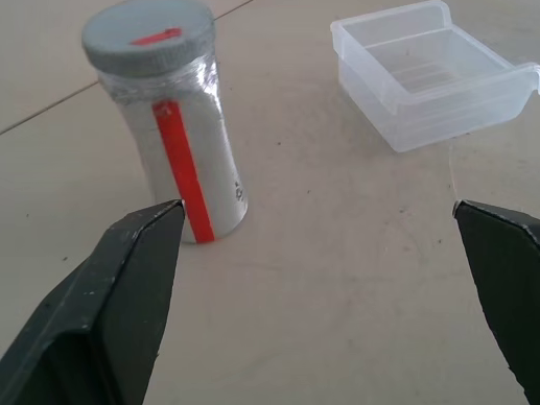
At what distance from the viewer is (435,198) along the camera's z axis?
218 mm

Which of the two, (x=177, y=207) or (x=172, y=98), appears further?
(x=172, y=98)

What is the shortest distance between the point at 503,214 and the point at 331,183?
0.489ft

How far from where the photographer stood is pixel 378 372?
0.524 ft

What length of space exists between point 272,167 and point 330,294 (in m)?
0.088

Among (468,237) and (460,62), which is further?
(460,62)

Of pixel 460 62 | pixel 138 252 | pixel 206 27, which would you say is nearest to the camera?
pixel 138 252

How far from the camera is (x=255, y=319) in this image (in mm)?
181

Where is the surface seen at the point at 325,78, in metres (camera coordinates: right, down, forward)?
(0.041, -0.091, 0.298)

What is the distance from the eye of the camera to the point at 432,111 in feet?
0.752

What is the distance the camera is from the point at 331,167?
0.239m

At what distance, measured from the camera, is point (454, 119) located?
24.2 cm

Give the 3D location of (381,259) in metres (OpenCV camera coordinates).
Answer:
(0.053, 0.027, 0.196)

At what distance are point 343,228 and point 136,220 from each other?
14.3 centimetres

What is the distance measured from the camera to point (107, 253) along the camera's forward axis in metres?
0.072

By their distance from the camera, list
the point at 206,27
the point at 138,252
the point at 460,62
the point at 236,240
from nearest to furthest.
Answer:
the point at 138,252 → the point at 206,27 → the point at 236,240 → the point at 460,62

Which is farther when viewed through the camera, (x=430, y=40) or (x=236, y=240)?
(x=430, y=40)

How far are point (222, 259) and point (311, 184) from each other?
6.6cm

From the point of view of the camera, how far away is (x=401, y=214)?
0.699 ft

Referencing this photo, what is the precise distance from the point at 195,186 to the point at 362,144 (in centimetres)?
11.3

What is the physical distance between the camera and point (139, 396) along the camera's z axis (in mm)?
75

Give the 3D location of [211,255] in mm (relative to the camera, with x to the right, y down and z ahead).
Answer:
(-29, 26, 208)

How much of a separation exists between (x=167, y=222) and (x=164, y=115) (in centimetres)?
8.1
